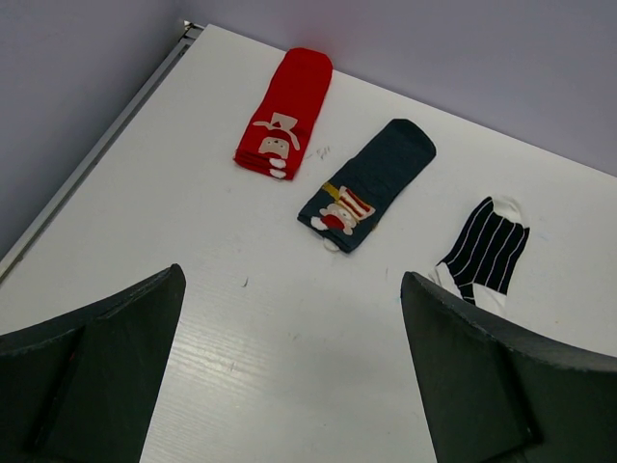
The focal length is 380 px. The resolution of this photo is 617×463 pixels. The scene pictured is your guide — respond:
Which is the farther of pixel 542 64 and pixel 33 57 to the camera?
pixel 542 64

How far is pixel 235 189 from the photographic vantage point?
467 millimetres

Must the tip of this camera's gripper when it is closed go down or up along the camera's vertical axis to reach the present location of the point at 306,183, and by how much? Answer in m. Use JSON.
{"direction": "up", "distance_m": 0.083}

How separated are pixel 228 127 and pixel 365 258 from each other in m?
0.254

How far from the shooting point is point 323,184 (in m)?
0.482

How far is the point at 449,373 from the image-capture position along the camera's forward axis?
0.100 metres

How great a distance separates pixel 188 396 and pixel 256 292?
12.1 cm

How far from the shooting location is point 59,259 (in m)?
0.390

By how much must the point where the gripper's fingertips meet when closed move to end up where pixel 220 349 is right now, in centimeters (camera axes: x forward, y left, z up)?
(22.8, 8.1, -9.8)

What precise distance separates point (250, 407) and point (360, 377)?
0.114 m

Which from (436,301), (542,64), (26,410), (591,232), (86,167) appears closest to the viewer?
(26,410)

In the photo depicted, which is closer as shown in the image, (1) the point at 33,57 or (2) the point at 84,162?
(1) the point at 33,57

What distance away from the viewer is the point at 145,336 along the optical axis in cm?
11.4

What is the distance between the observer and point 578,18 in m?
0.446

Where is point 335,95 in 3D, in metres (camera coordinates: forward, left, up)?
(0.575, -0.043, 0.212)

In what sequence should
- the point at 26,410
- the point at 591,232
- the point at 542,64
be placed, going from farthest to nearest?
1. the point at 591,232
2. the point at 542,64
3. the point at 26,410

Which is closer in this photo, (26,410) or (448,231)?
(26,410)

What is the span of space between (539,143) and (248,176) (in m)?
0.469

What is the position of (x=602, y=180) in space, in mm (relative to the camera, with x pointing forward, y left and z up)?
(594, -470, 85)

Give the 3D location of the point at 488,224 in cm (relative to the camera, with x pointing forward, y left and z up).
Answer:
(49.8, -24.0, 1.3)

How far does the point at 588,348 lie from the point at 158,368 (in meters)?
0.517

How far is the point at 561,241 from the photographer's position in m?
0.521

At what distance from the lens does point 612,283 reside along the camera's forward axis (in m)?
0.504

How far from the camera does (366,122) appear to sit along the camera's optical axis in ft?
1.836

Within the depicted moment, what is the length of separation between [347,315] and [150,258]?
0.223 metres

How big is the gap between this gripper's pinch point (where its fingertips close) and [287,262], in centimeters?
28.5

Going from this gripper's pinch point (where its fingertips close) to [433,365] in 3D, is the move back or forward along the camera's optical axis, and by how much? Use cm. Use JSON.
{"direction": "back", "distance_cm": 3.7}
